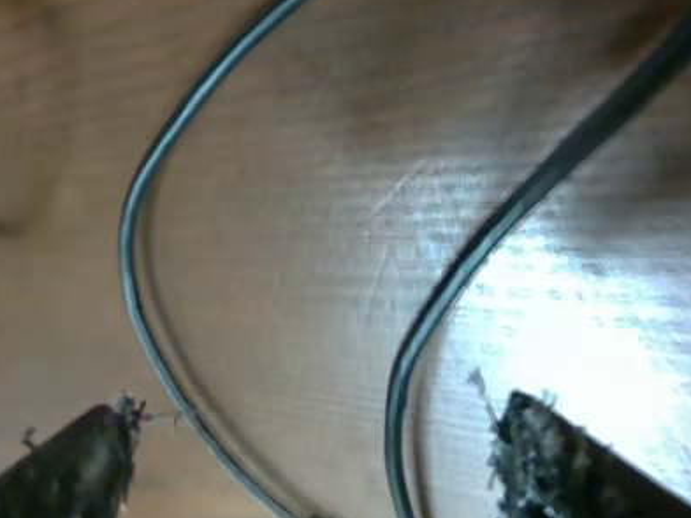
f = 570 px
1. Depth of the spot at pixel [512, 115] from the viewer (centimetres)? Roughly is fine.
11 centimetres from the camera.
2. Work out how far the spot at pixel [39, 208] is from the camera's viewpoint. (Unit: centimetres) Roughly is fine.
Depth: 19 centimetres.
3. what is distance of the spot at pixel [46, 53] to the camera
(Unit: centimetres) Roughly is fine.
15 centimetres.
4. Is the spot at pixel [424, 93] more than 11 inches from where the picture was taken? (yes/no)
no
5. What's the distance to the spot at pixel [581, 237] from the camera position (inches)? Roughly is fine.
The spot at pixel [581, 237] sits about 5 inches away.
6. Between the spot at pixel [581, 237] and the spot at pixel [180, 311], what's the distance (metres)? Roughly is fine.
About 0.12 metres.
